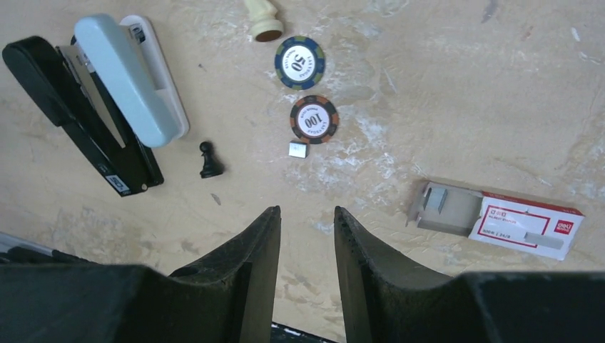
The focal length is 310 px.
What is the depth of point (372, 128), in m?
0.24
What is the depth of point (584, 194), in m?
0.22
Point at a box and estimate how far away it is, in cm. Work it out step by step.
Position in the image: (526, 225)
Endpoints: (489, 243), (500, 194)
Size in the image = sqrt((500 - 489)^2 + (243 - 194)^2) = 50 px
Real size: about 4.0 cm
Depth = focal length * real size / size in the image = 310 * 4.0 / 50 = 24.8 cm
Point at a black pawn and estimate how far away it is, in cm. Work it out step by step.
Position in the image: (212, 167)
Endpoints: (211, 143), (211, 176)
Size in the image = 176 - 143 = 33 px
Real size: about 3.1 cm
Depth = focal length * real size / size in the image = 310 * 3.1 / 33 = 29.1 cm
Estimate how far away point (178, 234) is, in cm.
34.1
